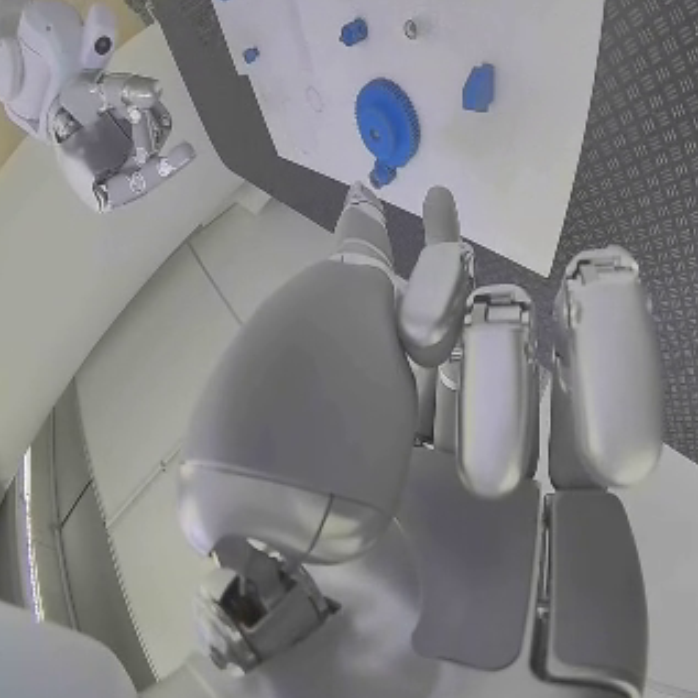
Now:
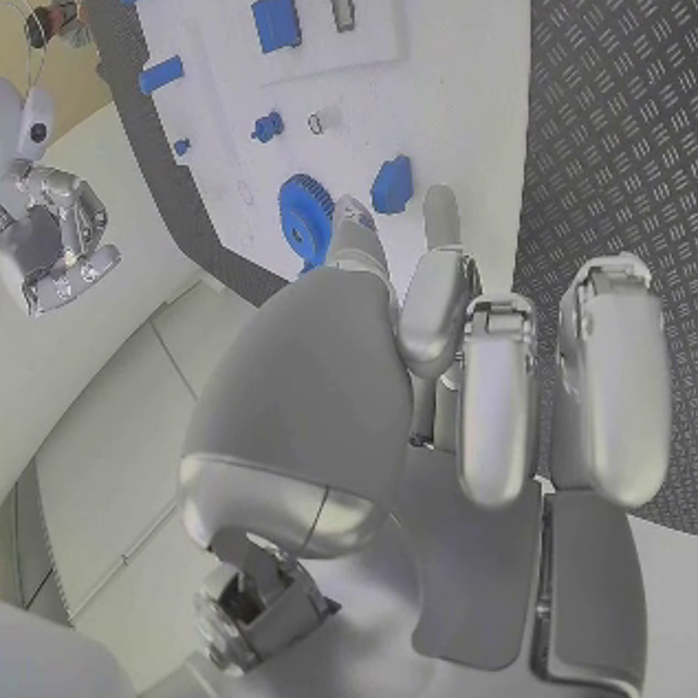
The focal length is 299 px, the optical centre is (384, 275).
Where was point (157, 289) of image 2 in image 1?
[194, 211]
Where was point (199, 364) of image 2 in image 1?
[237, 282]
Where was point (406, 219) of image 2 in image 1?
[488, 119]
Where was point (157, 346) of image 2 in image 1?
[195, 266]
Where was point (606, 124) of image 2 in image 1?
[660, 59]
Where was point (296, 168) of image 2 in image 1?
[377, 72]
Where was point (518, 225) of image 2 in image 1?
[583, 134]
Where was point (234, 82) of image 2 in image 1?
out of view
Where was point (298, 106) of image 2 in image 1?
[388, 14]
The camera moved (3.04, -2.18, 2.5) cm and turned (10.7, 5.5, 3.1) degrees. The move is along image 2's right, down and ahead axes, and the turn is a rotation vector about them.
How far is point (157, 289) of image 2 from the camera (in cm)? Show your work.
Same point in image 1: (194, 211)
Lens distortion: too large to triangulate
Depth by eye ~ 141.9 cm
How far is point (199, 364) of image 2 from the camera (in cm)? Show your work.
Same point in image 1: (237, 282)
Lens distortion: too large to triangulate
Depth by eye ~ 116.3 cm
